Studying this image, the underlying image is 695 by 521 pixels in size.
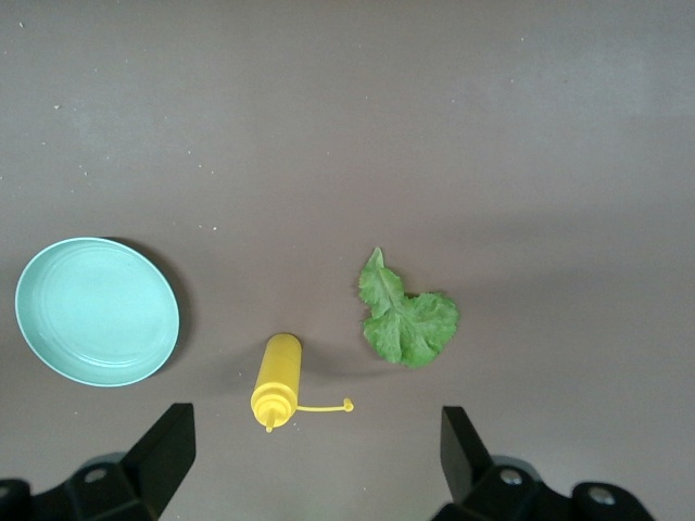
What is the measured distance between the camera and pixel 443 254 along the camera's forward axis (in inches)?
21.32

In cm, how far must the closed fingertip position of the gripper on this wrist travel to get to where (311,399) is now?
44.6

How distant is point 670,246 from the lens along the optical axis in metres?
0.549

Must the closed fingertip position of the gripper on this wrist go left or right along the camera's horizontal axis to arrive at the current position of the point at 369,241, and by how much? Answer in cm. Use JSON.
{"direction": "right", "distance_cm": 3.6}

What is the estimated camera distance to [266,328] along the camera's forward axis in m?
0.559

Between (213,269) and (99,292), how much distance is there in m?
0.150

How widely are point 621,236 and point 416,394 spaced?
0.345 m

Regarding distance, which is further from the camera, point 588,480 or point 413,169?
point 588,480

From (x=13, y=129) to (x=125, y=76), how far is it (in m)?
0.148

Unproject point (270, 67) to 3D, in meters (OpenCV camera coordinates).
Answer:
(-0.091, -0.224, 0.480)

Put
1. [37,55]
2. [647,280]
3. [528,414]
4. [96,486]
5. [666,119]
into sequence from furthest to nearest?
[528,414] → [647,280] → [666,119] → [37,55] → [96,486]

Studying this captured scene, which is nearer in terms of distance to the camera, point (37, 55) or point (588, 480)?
point (37, 55)

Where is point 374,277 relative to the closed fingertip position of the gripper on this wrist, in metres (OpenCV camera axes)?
(0.041, -0.041, 0.374)

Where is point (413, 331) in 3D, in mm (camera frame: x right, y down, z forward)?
(83, 91, 555)

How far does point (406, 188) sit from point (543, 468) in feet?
1.549

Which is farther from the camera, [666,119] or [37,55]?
[666,119]

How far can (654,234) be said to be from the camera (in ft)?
1.786

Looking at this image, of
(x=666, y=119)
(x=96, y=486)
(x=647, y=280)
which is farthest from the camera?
(x=647, y=280)

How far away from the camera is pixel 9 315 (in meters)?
0.544

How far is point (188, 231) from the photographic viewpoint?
52.4cm

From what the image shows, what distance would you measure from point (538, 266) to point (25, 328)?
0.660m

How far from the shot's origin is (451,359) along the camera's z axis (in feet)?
1.899

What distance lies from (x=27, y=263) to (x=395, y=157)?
48.2cm

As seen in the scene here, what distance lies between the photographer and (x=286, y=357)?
1.632 ft

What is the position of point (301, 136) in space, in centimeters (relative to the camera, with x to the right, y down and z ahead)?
(-5.8, -15.0, 50.0)

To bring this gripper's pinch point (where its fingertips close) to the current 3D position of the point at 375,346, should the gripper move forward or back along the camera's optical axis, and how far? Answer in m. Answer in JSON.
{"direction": "forward", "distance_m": 0.384}

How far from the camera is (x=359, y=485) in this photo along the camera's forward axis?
62.5cm
